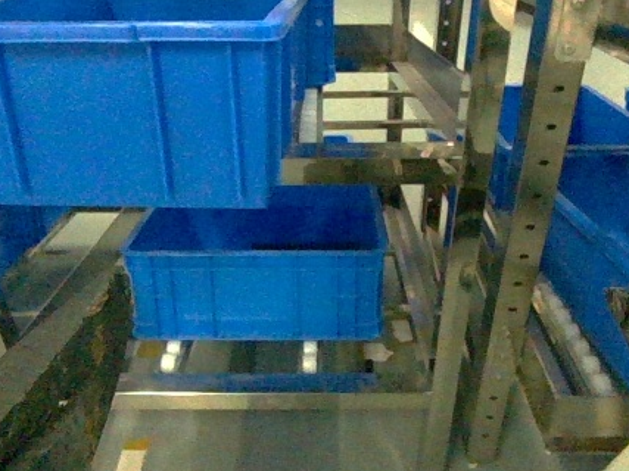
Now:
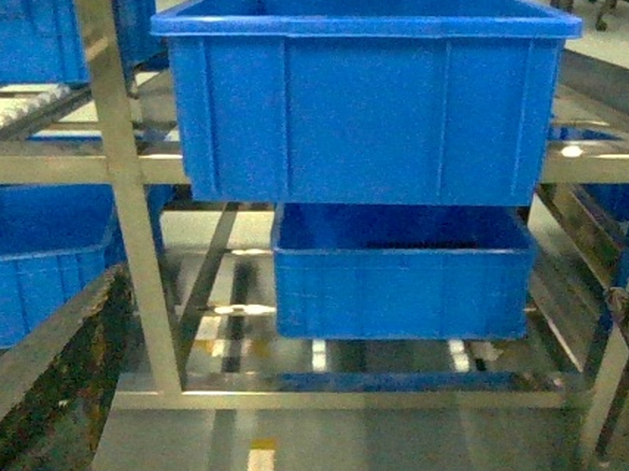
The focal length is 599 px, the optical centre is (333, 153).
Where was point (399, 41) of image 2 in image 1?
[99, 46]
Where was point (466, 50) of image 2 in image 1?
[166, 55]
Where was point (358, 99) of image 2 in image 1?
[73, 103]
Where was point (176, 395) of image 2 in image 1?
hidden
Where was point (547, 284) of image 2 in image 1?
[428, 286]
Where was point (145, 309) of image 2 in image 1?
out of view
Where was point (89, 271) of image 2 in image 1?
out of view
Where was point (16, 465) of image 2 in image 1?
on the gripper
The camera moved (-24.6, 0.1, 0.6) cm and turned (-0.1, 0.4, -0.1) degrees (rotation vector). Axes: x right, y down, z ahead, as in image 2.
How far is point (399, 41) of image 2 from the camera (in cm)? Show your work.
In image 1: (99, 46)
Lens distortion: small
With the camera's turn undone = (99, 46) rotated by (0.1, -0.4, 0.1) degrees = (94, 44)
Parallax in x = 94 − 399 = -305 px
Pixels from centre = 94 − 333 = -239 px
Depth = (focal length × move right − pixels from centre × move ahead) ÷ parallax = (599 × (-24.6) − (-239) × 0.6) ÷ (-305) = (-14735.4 − (-143.4)) ÷ (-305) = -14592 ÷ (-305) = 47.8 cm
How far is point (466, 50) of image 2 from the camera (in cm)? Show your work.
In image 1: (166, 55)
Lens distortion: small
With the camera's turn undone = (166, 55) rotated by (0.1, -0.4, 0.1) degrees = (162, 53)
Parallax in x = 162 − 466 = -304 px
Pixels from centre = 162 − 333 = -171 px
Depth = (focal length × move right − pixels from centre × move ahead) ÷ parallax = (599 × (-24.6) − (-171) × 0.6) ÷ (-304) = (-14735.4 − (-102.6)) ÷ (-304) = -14632.8 ÷ (-304) = 48.1 cm
